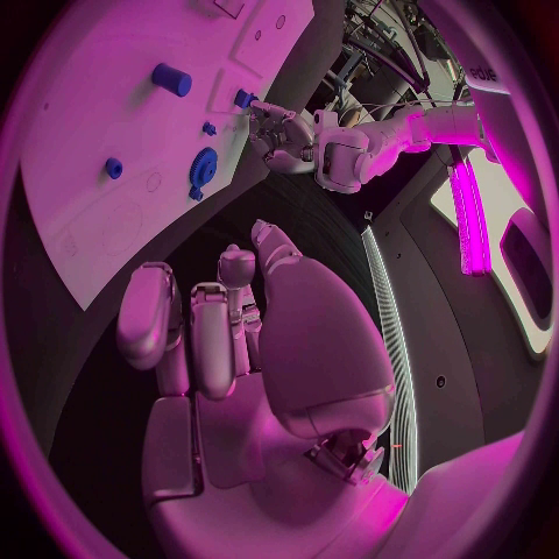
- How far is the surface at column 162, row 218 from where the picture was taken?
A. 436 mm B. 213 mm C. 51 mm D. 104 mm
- B
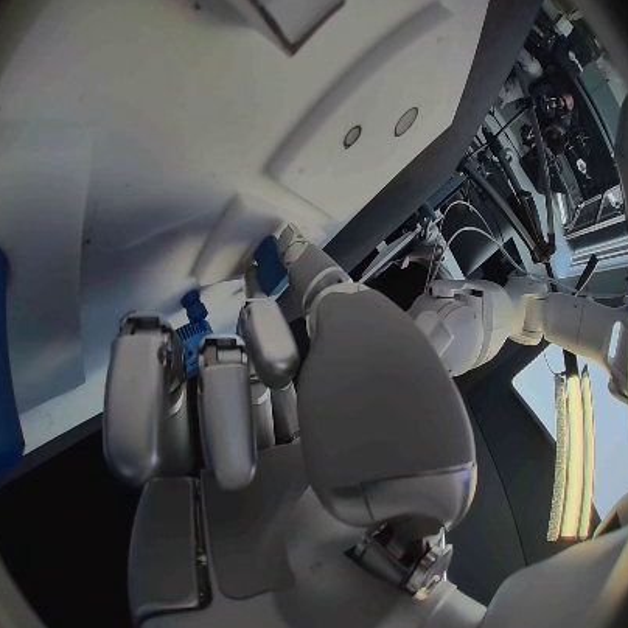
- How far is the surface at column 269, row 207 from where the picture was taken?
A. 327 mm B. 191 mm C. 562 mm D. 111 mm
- D
